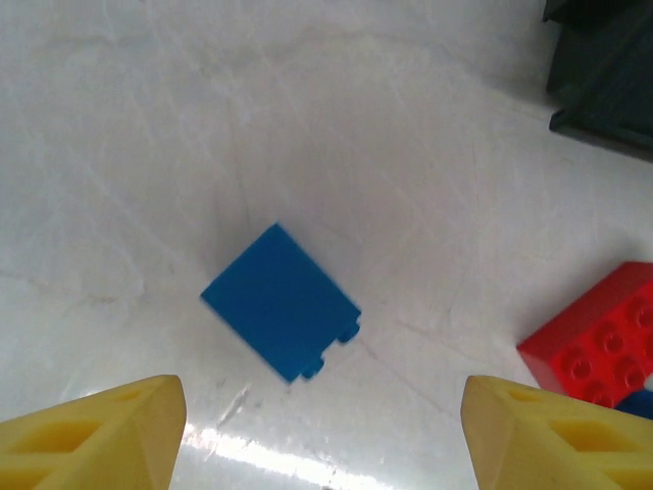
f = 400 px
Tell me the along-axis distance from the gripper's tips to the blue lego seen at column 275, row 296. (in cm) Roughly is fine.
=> 3 cm
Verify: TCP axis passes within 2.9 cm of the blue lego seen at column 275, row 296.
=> yes
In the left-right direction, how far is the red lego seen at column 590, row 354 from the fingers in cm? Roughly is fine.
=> 10 cm right
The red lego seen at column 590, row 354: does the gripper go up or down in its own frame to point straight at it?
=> down
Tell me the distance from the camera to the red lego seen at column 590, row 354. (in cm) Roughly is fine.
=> 15 cm
